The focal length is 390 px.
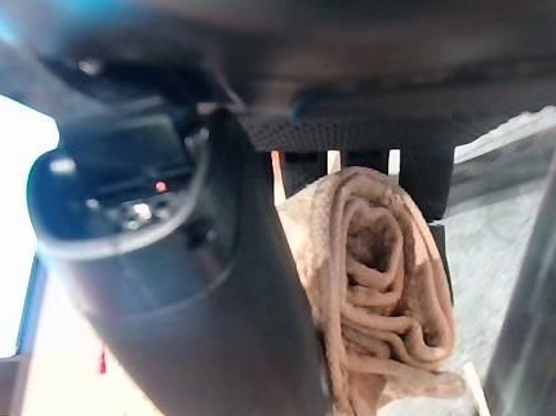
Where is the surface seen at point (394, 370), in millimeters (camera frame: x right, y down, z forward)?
(28, 40, 88)

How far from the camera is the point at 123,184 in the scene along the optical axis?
0.06 meters

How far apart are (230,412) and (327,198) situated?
5.0 centimetres

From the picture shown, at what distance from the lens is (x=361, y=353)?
0.09m

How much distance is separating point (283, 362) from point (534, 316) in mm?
196

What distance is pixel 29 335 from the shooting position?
3.887ft

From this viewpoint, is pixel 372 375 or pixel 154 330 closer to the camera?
pixel 154 330

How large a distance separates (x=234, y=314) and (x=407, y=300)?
0.186ft

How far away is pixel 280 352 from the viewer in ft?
0.21

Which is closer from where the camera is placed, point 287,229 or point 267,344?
point 267,344

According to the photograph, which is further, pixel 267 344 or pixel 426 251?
pixel 426 251

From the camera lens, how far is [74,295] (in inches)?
2.19

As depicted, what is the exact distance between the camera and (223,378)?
63 mm

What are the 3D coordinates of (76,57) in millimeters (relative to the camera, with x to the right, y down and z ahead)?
(-23, -17, 51)

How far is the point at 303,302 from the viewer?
0.229 feet

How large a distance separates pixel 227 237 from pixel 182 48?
0.02 meters

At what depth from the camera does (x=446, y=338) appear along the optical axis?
9.5cm

